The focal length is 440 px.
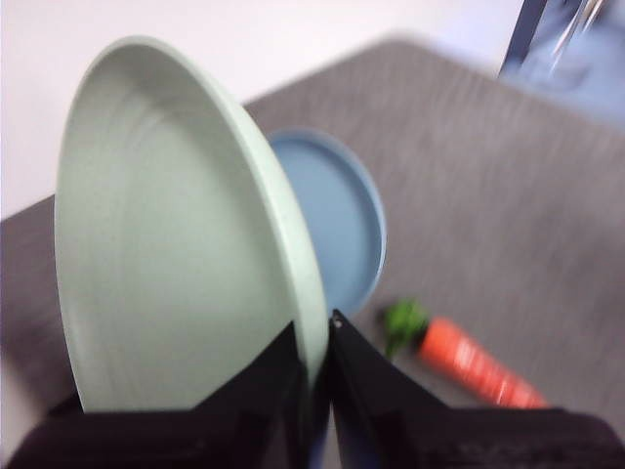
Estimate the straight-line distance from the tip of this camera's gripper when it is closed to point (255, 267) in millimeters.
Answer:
43

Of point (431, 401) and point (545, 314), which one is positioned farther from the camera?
point (545, 314)

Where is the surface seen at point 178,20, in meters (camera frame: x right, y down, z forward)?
(-0.195, -0.297, 0.615)

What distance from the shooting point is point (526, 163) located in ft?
2.246

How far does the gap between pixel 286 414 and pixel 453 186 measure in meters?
0.606

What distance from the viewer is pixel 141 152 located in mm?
204

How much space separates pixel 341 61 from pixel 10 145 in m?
0.595

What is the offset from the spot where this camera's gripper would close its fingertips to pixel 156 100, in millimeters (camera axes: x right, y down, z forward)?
(-67, -83, 51)

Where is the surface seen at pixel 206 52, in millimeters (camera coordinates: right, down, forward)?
(-171, -277, 674)

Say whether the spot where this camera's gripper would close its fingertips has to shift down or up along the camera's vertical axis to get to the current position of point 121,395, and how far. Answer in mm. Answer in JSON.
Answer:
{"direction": "down", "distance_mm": 55}

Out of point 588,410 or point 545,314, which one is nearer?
point 588,410

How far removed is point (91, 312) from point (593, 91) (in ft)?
8.809

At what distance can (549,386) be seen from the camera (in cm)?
45.3

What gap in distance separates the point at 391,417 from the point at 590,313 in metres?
0.543

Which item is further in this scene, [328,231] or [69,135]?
[328,231]

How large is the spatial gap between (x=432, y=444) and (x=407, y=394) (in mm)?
32

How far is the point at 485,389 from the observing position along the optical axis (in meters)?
0.432

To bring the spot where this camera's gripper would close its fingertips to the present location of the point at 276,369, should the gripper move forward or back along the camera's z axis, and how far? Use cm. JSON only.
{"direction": "back", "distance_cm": 3.9}

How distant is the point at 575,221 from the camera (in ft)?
1.990

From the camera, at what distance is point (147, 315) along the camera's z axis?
0.701 feet

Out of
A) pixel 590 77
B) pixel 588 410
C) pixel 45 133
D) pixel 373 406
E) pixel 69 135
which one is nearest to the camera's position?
pixel 373 406

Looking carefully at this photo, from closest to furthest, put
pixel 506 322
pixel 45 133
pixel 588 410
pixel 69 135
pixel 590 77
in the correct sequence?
pixel 69 135 < pixel 588 410 < pixel 506 322 < pixel 45 133 < pixel 590 77

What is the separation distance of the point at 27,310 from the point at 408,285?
0.428 metres

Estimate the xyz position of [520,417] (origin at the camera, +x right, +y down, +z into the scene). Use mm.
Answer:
(25, 23, 56)

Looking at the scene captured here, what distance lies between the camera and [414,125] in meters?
0.745

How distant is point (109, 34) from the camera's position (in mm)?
557

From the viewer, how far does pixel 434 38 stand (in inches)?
43.70
